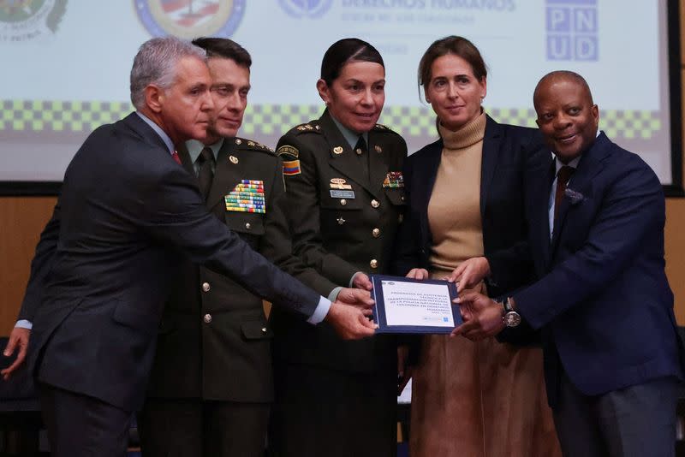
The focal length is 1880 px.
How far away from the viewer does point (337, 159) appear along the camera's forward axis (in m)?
5.53

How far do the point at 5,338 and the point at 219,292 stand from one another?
2.65 metres

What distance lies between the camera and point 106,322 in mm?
4250

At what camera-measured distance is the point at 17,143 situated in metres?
7.52

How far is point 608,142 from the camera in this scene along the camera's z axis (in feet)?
16.2

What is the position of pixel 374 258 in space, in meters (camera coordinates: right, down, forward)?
(0.09, 0.09, 5.50)

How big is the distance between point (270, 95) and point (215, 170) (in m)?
2.75

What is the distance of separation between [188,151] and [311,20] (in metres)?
2.90

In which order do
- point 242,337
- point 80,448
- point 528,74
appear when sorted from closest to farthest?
point 80,448 < point 242,337 < point 528,74

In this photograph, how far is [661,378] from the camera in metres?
4.60

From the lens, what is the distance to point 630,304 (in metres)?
4.69

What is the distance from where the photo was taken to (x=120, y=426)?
4.28m

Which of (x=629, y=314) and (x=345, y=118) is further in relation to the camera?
(x=345, y=118)

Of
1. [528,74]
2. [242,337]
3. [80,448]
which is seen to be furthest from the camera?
[528,74]

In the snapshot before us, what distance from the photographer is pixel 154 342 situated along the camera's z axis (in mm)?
4508

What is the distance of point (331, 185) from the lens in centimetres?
546

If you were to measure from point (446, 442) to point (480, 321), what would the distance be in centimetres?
48

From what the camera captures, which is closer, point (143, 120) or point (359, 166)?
point (143, 120)

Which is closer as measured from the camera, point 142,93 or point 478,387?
point 142,93

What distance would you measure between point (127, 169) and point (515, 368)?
5.01ft

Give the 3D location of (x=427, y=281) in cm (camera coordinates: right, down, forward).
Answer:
(24, 15, 520)

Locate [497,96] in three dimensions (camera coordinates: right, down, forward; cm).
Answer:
(66, -57, 803)

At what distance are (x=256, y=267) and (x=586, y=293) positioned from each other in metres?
0.83
